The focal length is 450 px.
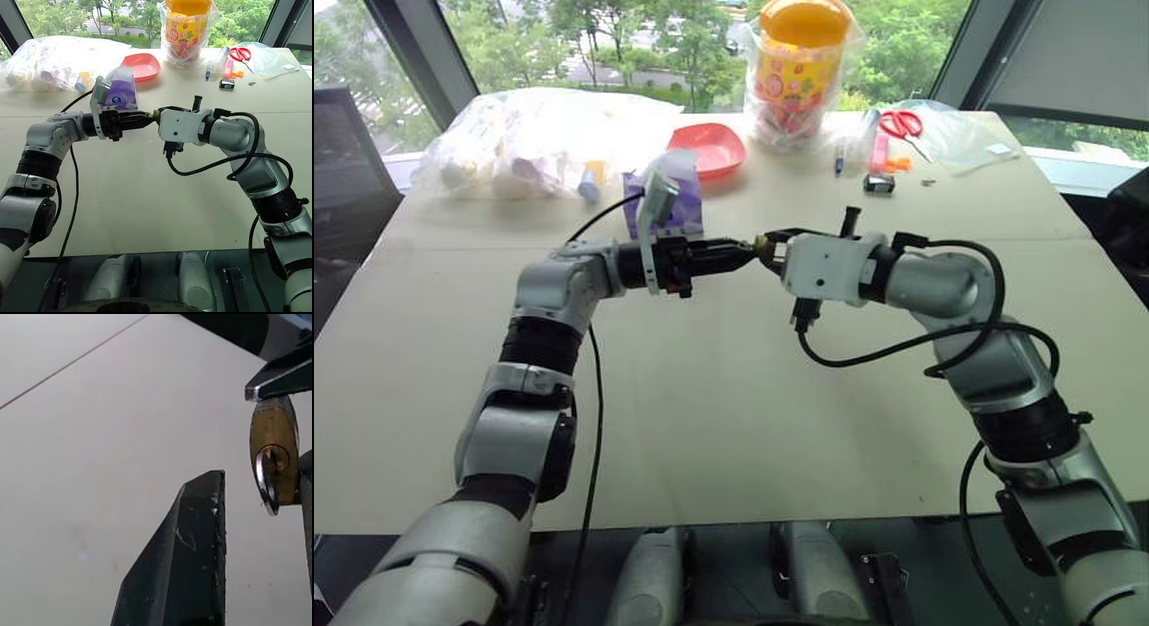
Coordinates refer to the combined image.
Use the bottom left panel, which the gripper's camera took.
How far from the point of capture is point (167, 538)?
0.075 meters

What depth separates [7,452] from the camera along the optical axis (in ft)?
0.950

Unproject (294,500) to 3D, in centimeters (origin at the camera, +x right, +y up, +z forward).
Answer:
(3.2, -0.7, 10.1)

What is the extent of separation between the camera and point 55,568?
236 mm

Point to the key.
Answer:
[266, 485]

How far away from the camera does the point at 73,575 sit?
23.6 centimetres

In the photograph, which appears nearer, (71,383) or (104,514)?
(104,514)

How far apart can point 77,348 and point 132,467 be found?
17.4cm

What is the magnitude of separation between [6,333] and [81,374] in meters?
0.075

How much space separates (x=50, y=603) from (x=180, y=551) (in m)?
0.167

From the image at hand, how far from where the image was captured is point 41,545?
24.4 cm

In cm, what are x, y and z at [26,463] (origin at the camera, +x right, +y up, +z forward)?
(-7.9, 0.4, 28.9)

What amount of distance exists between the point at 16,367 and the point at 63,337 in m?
0.092

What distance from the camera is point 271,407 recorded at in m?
0.099

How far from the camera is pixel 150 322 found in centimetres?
58.2

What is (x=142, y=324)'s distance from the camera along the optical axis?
0.562 metres

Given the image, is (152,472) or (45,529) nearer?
(45,529)
